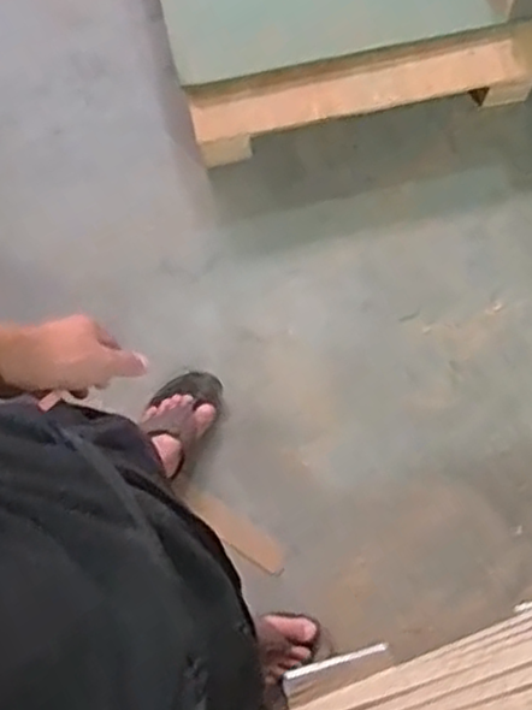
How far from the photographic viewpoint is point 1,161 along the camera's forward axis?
1515 mm

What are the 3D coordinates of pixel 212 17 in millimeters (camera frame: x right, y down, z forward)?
(-102, -636, 1514)

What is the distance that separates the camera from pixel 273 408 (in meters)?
1.435

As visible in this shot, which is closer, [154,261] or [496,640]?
[496,640]

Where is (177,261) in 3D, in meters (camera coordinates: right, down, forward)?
(-0.152, -0.169, 1.481)

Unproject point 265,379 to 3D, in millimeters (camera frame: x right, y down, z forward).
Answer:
(3, 37, 1441)

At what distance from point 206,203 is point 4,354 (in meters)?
0.944

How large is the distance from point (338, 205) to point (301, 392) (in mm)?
333

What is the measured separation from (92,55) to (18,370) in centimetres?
111.1

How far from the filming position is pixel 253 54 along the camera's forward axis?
4.877 feet

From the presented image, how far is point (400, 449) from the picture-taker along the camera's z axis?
1.419m

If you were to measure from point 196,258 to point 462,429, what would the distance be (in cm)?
54.8

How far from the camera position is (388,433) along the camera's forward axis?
142.4 centimetres

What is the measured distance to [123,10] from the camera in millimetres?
1548

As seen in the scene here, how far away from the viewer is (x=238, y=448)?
4.691ft

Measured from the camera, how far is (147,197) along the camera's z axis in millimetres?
1500

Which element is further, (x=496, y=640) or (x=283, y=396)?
(x=283, y=396)

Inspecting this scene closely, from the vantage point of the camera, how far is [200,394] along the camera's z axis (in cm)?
142.2

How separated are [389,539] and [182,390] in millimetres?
417

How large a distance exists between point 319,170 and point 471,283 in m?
0.336

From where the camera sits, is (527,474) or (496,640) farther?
(527,474)
